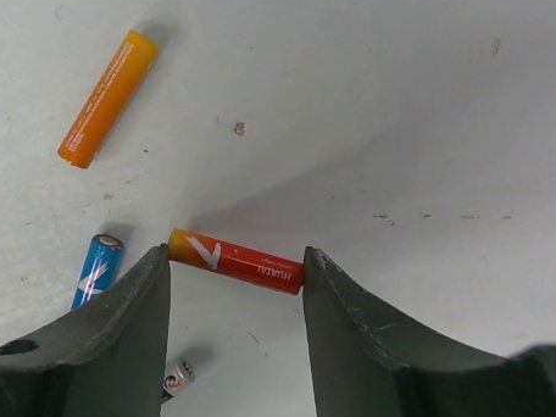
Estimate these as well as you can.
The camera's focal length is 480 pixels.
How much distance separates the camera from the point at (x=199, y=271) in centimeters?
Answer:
16.1 centimeters
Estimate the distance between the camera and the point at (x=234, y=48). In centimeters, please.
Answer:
14.5 centimeters
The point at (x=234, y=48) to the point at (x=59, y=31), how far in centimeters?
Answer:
5.3 centimeters
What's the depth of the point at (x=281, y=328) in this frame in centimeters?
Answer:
17.1 centimeters
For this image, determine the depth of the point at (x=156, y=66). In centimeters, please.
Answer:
14.3 centimeters
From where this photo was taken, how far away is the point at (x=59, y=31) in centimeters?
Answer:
13.6 centimeters
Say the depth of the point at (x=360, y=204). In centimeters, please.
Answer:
16.4 centimeters
